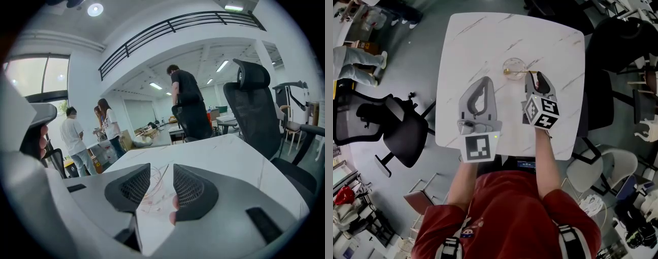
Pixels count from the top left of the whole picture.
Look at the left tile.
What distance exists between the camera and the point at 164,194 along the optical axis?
0.567ft

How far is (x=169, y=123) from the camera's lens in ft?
20.271

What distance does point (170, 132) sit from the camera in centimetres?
177.2

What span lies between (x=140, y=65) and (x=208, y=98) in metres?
5.441

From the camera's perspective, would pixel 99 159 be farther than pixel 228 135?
Yes

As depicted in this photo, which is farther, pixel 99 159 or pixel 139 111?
pixel 139 111

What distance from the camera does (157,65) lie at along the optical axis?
80.38 inches

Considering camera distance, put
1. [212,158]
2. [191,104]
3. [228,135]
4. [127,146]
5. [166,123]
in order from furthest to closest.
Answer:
1. [166,123]
2. [127,146]
3. [191,104]
4. [228,135]
5. [212,158]

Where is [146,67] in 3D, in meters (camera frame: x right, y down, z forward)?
(-0.477, -1.767, 1.865)

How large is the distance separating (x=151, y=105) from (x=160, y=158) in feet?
18.878

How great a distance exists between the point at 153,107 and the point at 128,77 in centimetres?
355.1

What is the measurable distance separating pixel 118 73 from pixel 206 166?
104.98 inches

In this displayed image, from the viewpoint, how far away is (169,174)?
0.245 m

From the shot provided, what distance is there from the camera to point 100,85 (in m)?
2.085

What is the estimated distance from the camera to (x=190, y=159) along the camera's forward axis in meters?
0.289

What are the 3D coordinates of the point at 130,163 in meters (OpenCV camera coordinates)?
(-0.180, 0.196, 0.382)

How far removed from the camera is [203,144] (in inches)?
14.10
